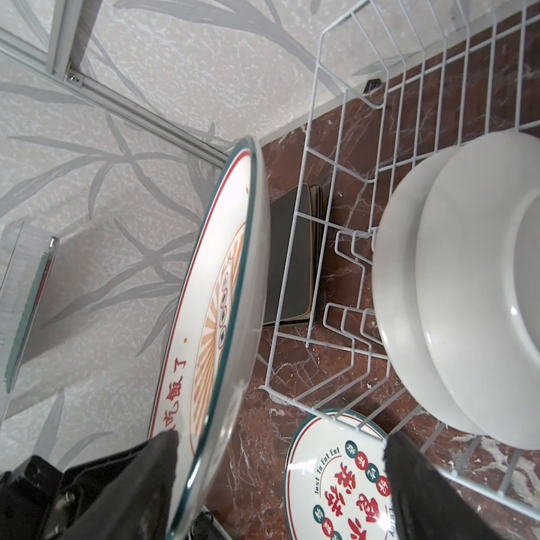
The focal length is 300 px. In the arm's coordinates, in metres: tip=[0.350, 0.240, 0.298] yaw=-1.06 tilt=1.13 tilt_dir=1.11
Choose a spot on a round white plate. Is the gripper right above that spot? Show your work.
Round white plate: at (523, 287)
Going straight down, the gripper lands at: (467, 421)
Offset right in the picture ≈ 0.050 m
Offset up in the picture ≈ 0.067 m
Picture right, in the arm's axes = (cos(yaw), sin(yaw)) = (cos(-1.06), sin(-1.06)) = (0.489, -0.872)
Picture up, in the arm's axes = (-sin(yaw), cos(yaw)) = (0.872, 0.489)
Move = offset right × picture right + offset up × picture up = 0.050 × (0.489, -0.872) + 0.067 × (0.872, 0.489) = (0.083, -0.011) m
Goal = tip + move = (0.350, 0.240) + (0.083, -0.011) = (0.433, 0.229) m
Distance to move = √(0.083² + (-0.011)²) = 0.084 m
Lined up (within 0.02 m)? 0.084 ≥ 0.02, so no
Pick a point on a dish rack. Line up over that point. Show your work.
Dish rack: at (339, 329)
Going straight down, the gripper lands at: (467, 421)
Offset right in the picture ≈ -0.183 m
Offset up in the picture ≈ 0.100 m
Picture right, in the arm's axes = (cos(yaw), sin(yaw)) = (cos(-1.06), sin(-1.06)) = (0.489, -0.872)
Picture up, in the arm's axes = (-sin(yaw), cos(yaw)) = (0.872, 0.489)
Move = offset right × picture right + offset up × picture up = -0.183 × (0.489, -0.872) + 0.100 × (0.872, 0.489) = (-0.002, 0.208) m
Goal = tip + move = (0.350, 0.240) + (-0.002, 0.208) = (0.348, 0.448) m
Distance to move = √((-0.002)² + 0.208²) = 0.208 m
Lined up to begin with (within 0.02 m)? 0.208 ≥ 0.02, so no
